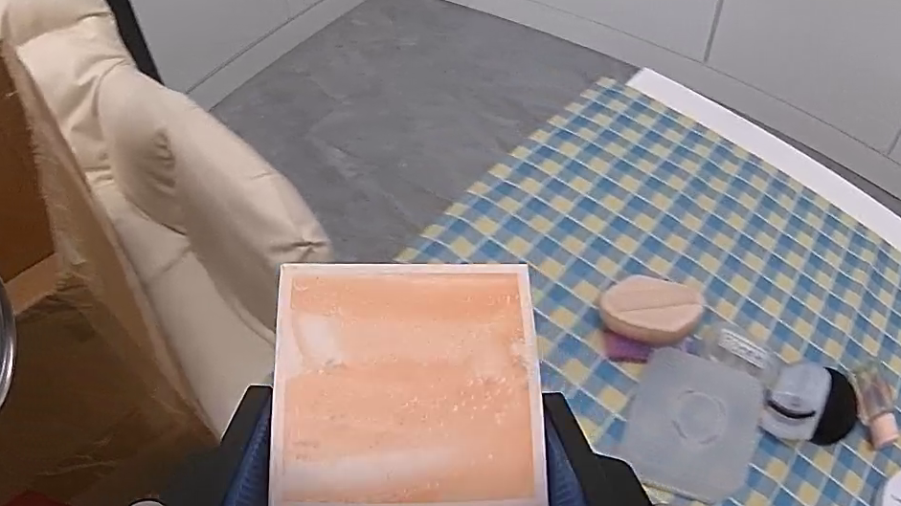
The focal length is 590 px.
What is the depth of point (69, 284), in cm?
21.3
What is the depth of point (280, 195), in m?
0.378
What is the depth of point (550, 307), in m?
0.383
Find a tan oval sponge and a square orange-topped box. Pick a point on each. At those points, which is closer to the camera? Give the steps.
Tan oval sponge: pixel (654, 311), depth ≈ 33.7 cm
Square orange-topped box: pixel (404, 372), depth ≈ 10.5 cm
Depths: 10.5 < 33.7
Closer to the camera: square orange-topped box
